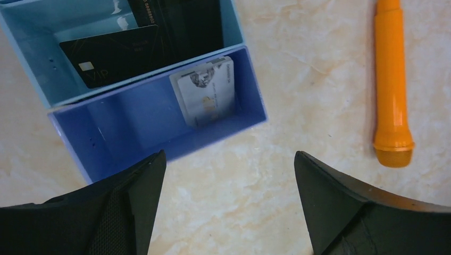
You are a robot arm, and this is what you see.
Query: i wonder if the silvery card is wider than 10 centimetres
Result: No
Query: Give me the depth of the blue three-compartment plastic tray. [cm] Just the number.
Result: 26.5
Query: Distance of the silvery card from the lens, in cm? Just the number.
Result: 22.9
